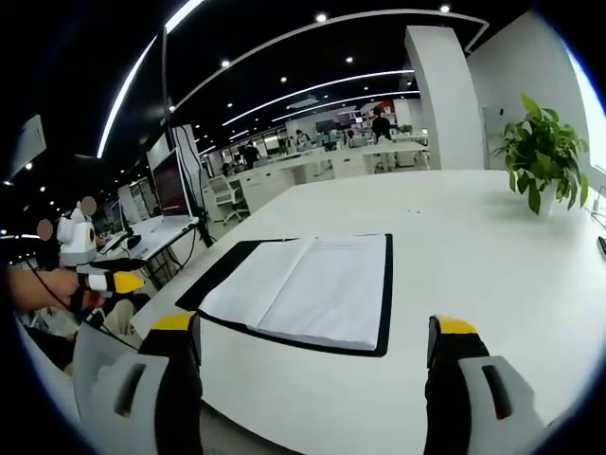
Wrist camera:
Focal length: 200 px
Of the point at [323, 391] and the point at [395, 84], the more remote from the camera is the point at [395, 84].
In the comparison between the point at [232, 199] and the point at [421, 159], the closer to the camera is the point at [232, 199].
The depth of the point at [222, 328] is 12.4 inches.
In terms of distance to the camera, between the point at [267, 291] and the point at [402, 185] the larger belongs to the point at [402, 185].
